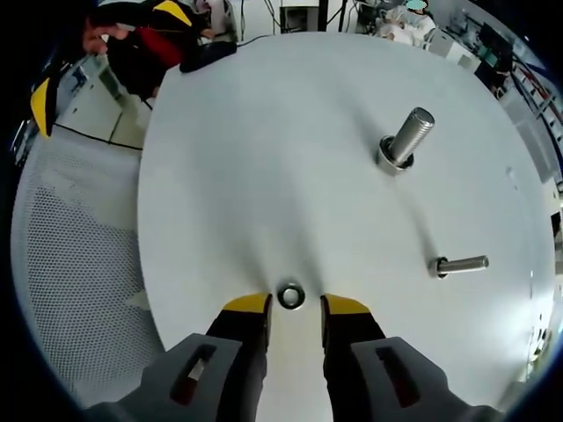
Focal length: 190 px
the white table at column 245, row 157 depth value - 155 millimeters.
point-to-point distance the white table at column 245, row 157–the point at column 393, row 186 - 132 millimeters.
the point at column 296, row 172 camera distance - 149 millimeters.
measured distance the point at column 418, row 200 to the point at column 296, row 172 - 114 millimeters.
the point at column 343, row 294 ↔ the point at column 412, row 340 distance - 83 millimeters.
